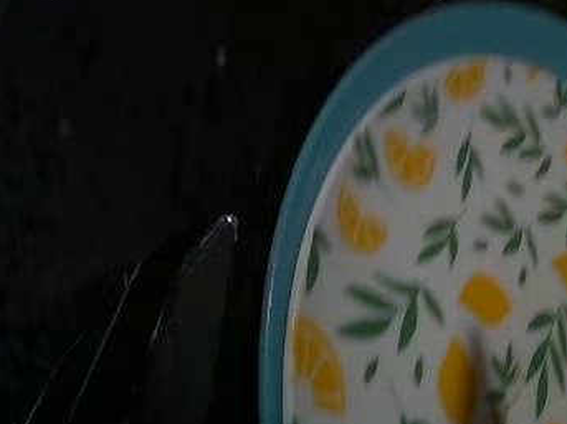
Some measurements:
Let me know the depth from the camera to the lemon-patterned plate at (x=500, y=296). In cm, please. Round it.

About 18 cm.

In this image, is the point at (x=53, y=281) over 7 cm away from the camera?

Yes.

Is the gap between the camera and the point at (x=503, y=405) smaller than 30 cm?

Yes.

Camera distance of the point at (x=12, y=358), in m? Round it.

About 0.12 m.

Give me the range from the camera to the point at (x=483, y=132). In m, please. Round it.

About 0.19 m.

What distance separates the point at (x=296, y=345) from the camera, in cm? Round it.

About 14 cm.

